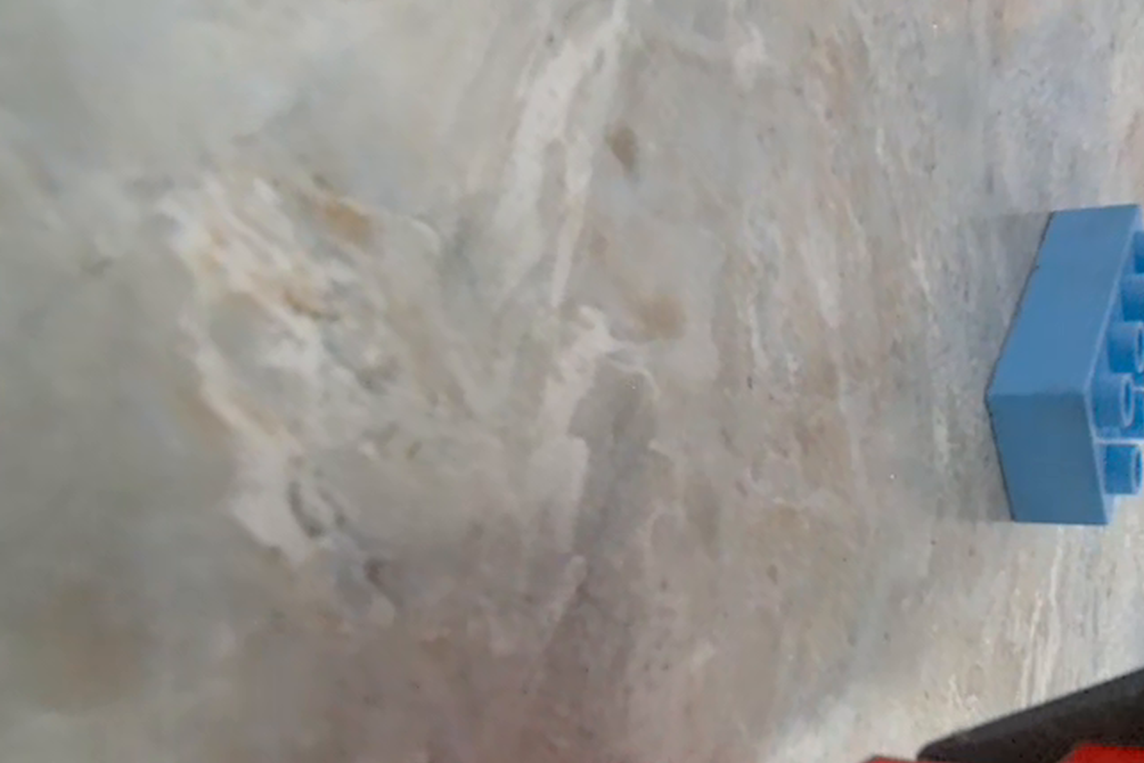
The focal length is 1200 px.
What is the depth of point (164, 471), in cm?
8.0
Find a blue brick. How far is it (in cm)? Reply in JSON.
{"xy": [1073, 382], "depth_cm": 22.1}
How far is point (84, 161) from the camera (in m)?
0.075
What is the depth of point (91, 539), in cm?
7.5
